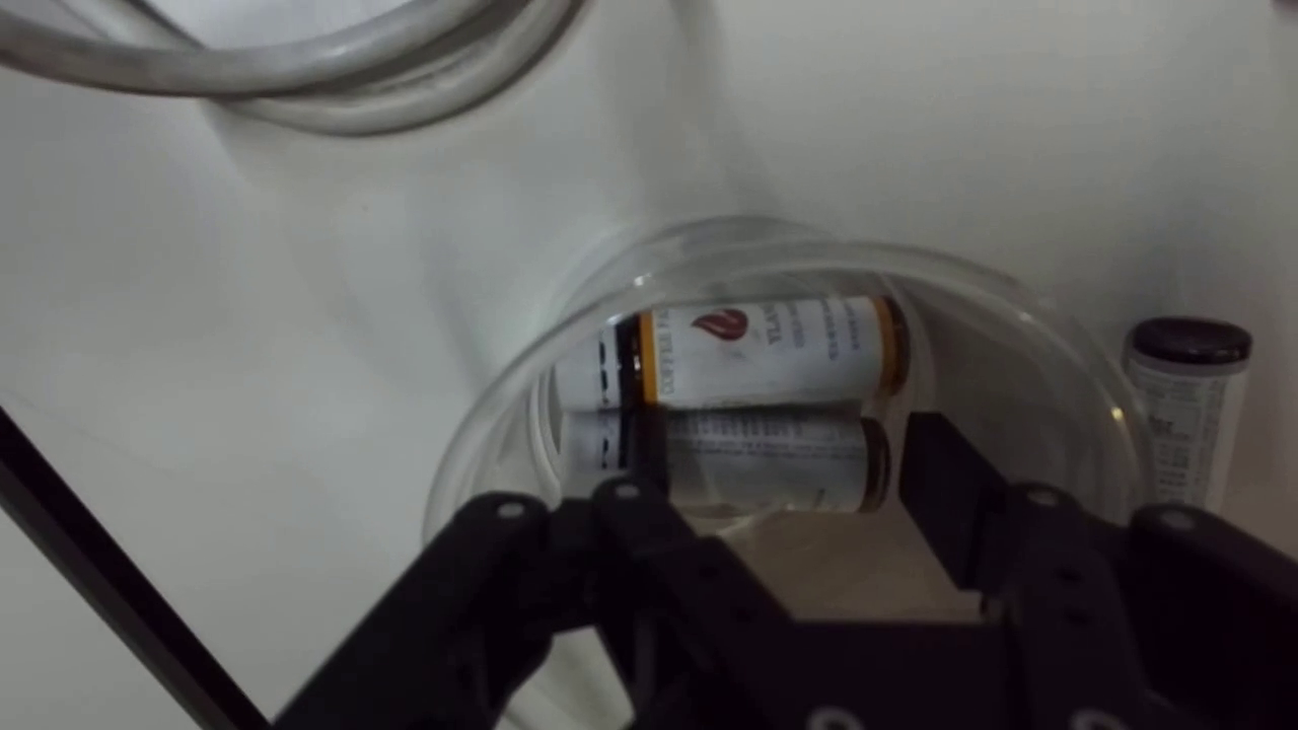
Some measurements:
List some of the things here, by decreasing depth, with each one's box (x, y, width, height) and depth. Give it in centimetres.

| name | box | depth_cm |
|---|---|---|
| clear plastic container | [425, 218, 725, 509] | 19.1 |
| small labeled bottle | [1125, 316, 127, 196] | 17.5 |
| small labeled bottle | [560, 409, 331, 107] | 16.8 |
| small labeled bottle | [554, 296, 357, 115] | 16.1 |
| coiled grey cable | [0, 0, 573, 135] | 15.4 |

